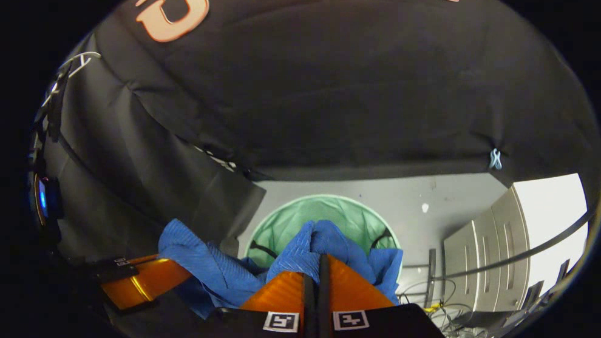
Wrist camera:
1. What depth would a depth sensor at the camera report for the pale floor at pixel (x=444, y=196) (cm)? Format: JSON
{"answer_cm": 90.4}
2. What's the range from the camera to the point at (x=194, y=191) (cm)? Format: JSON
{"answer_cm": 92.1}
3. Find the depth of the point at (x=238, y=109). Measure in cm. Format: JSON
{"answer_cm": 71.5}
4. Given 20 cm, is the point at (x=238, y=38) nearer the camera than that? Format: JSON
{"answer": false}
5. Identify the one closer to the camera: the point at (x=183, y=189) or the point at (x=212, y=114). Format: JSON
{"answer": "point at (x=212, y=114)"}
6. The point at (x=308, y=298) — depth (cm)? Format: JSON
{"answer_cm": 8.3}
